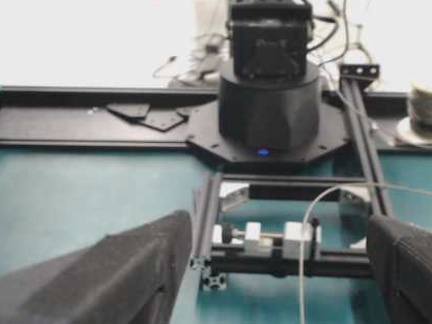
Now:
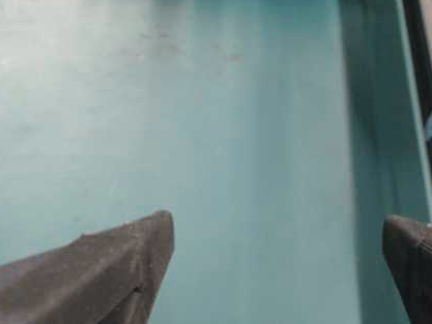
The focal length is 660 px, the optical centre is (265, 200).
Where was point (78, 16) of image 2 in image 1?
out of view
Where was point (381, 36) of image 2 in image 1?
out of view
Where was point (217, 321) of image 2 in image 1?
out of view
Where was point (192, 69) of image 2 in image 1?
out of view
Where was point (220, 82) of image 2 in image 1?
out of view
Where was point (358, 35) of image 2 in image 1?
out of view
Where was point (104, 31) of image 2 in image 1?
out of view
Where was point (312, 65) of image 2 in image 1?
out of view
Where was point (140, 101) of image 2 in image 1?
out of view
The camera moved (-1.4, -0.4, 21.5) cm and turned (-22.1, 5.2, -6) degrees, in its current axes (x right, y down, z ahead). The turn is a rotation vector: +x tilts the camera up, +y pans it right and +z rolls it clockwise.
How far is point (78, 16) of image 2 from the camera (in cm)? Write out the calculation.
Same point in image 1: out of view, so can't triangulate
Depth: about 31.4 cm
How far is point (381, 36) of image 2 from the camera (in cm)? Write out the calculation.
Same point in image 1: out of view, so can't triangulate
Depth: about 34.0 cm
